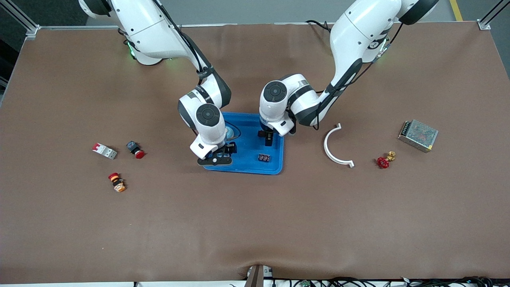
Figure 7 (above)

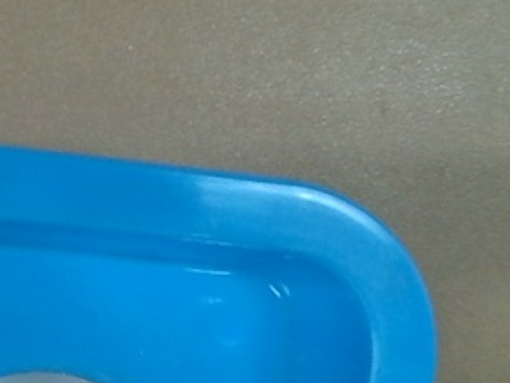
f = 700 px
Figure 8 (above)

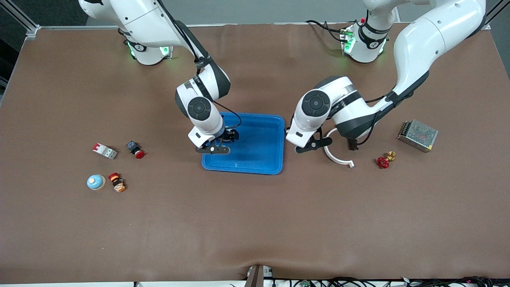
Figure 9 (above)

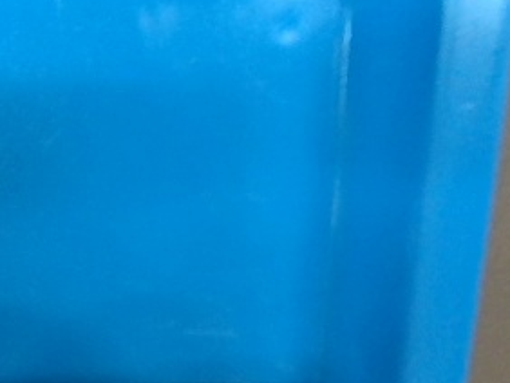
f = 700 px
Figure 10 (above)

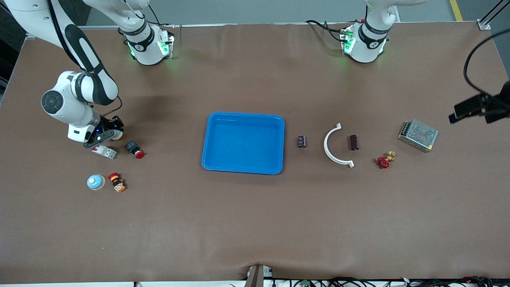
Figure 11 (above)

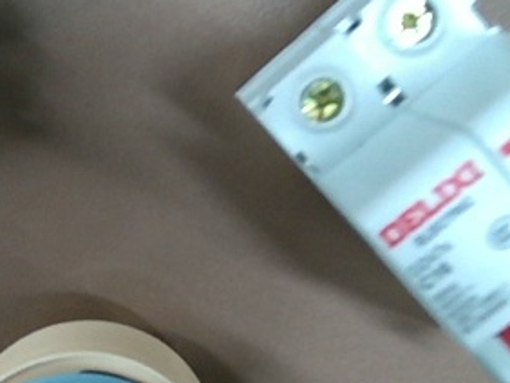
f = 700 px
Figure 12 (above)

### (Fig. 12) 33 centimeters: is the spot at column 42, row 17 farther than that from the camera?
no

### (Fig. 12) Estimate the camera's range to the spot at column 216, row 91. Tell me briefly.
About 14.9 centimeters.

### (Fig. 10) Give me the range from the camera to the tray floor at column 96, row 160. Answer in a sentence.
The camera is 16.1 centimeters from the tray floor at column 96, row 160.

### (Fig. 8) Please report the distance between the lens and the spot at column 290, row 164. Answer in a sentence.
It's roughly 17.5 centimeters from the lens.

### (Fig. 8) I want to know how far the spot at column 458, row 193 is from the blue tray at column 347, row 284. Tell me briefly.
approx 5.5 centimeters

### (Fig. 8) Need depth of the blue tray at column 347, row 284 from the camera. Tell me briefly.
14.6 centimeters, roughly.

